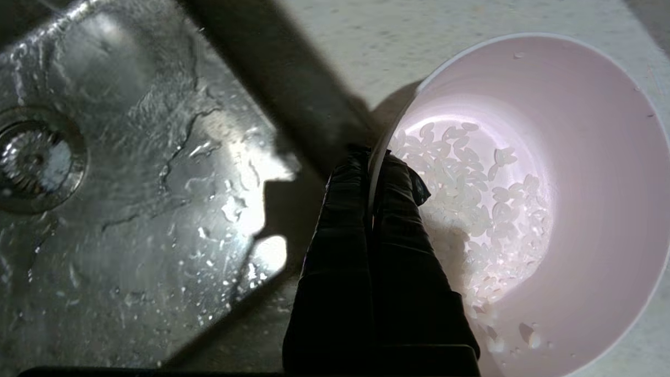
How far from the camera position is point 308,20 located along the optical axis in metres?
0.200

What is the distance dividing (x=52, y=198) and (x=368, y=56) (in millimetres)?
384

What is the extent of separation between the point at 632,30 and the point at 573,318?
0.165 meters

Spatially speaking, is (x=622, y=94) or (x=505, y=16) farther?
(x=505, y=16)

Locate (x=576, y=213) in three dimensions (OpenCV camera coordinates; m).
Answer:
(0.112, 0.012, 0.166)

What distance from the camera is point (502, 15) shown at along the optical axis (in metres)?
0.207

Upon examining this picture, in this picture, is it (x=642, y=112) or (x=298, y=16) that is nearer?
(x=642, y=112)

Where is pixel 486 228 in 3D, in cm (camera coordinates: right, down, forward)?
(7.3, 1.9, 17.2)

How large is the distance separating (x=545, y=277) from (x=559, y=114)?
74 mm

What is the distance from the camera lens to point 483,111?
0.556 feet

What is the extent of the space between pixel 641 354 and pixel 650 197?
4.54 inches

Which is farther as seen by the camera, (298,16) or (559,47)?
(298,16)

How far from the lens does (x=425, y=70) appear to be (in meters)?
0.201

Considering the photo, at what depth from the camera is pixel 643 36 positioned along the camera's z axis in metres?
0.199

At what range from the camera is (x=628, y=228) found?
151 millimetres

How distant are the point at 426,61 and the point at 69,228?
0.401 meters

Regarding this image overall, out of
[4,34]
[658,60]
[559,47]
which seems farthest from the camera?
[4,34]

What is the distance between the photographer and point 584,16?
0.684ft

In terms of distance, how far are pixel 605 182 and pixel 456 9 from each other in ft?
0.398

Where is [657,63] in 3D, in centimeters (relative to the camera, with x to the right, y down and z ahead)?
(18.0, -7.0, 20.1)

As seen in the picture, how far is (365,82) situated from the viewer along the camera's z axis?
0.199 meters

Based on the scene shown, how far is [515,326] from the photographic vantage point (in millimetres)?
156

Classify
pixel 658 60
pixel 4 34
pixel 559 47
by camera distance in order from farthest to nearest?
1. pixel 4 34
2. pixel 658 60
3. pixel 559 47
